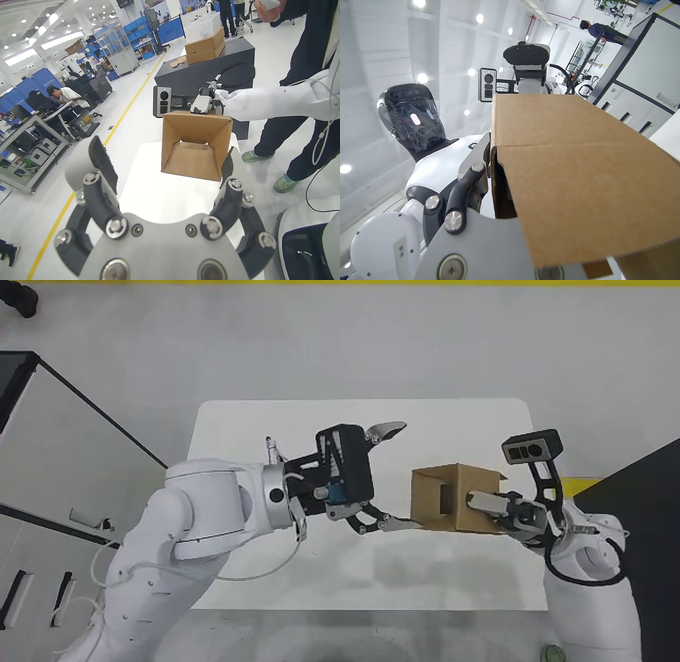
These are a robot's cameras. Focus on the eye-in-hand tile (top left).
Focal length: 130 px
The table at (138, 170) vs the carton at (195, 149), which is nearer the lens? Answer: The carton
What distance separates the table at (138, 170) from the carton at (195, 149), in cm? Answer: Roughly 61 cm
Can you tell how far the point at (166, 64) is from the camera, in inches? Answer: Roughly 46 in
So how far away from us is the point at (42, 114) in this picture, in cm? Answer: Roughly 241 cm
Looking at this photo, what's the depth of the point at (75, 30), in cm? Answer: Roughly 551 cm
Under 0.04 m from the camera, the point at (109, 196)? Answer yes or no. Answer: No
